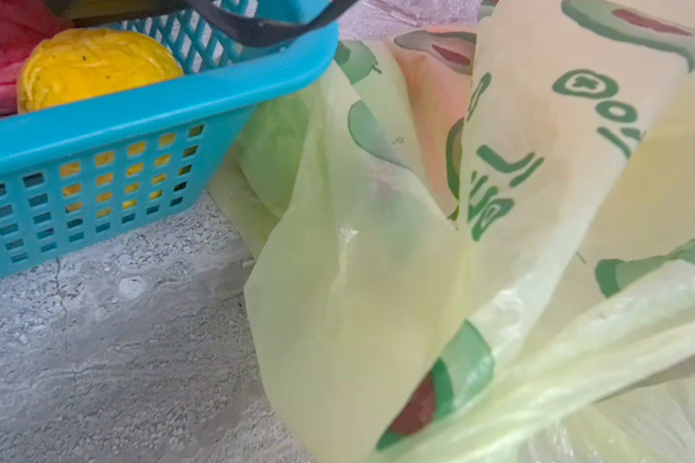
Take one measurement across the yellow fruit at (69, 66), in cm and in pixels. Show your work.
Actual size: about 5.4 cm
Edges: (19, 78), (161, 45)
Size in pixels = sqrt((161 - 19)^2 + (78 - 45)^2) = 146 px
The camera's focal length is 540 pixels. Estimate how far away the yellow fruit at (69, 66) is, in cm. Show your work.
Distance from the camera = focal length * actual size / size in pixels = 540 * 5.4 / 146 = 20.0 cm
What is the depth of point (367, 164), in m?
0.19
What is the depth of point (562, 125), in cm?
13.3
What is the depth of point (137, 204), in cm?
22.0
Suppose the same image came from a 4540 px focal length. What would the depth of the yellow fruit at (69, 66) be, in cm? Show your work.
Distance from the camera = focal length * actual size / size in pixels = 4540 * 5.4 / 146 = 167.9 cm
